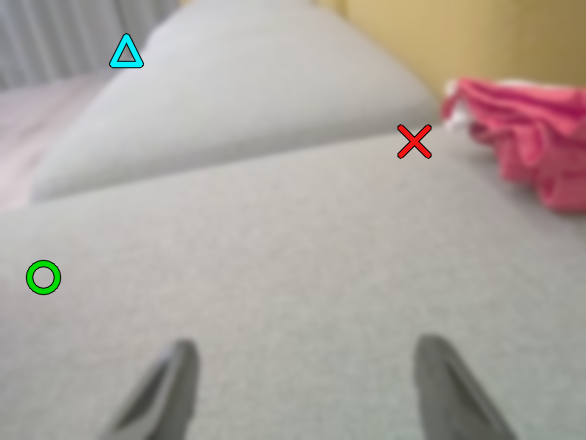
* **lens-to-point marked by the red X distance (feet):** 1.4
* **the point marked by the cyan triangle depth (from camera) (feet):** 12.5
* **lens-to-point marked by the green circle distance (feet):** 1.0
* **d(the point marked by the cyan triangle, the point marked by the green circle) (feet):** 12.5
